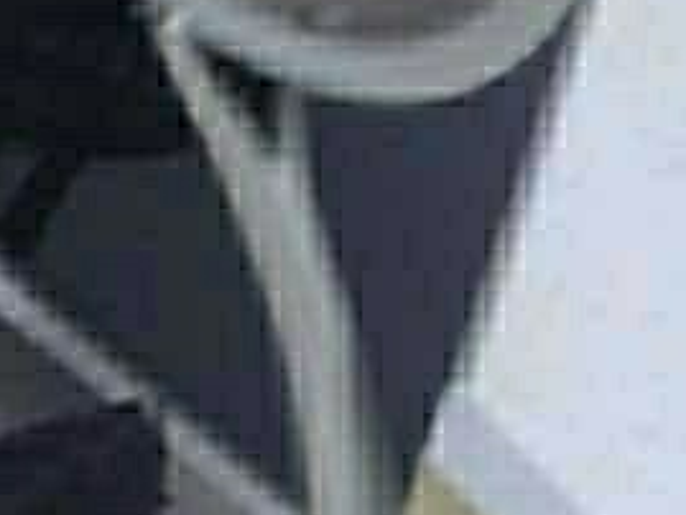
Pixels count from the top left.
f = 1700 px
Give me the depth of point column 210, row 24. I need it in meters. 0.285 m.
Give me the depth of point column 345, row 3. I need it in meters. 0.337 m.
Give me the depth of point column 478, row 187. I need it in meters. 0.413 m.
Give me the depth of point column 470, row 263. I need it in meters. 0.408 m.
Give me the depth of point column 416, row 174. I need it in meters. 0.395 m.
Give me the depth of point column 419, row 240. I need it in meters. 0.395 m.
